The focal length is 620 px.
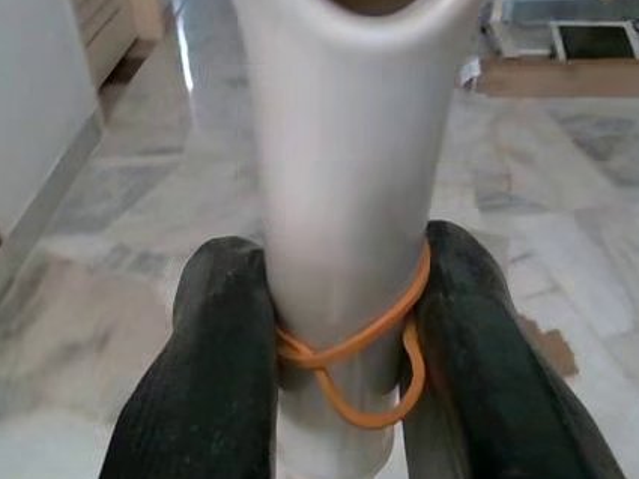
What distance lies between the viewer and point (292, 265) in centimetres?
7.5

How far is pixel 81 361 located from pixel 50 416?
11.3cm

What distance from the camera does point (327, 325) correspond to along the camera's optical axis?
3.07 inches

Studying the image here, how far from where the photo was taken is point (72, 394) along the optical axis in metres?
0.993

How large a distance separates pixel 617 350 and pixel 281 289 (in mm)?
1119

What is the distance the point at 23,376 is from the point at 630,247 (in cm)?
117.0

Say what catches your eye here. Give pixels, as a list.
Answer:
- orange rubber band [364, 350]

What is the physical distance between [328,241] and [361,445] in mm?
46

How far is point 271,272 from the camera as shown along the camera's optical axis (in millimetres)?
80

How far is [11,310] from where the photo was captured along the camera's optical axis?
114.3 cm

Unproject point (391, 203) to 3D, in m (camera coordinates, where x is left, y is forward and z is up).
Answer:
(-0.008, 0.070, 0.004)

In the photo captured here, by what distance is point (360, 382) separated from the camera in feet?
0.274

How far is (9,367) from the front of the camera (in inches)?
40.92

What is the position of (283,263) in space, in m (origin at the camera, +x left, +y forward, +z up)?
(0.004, 0.076, -0.003)

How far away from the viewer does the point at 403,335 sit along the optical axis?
0.079 m
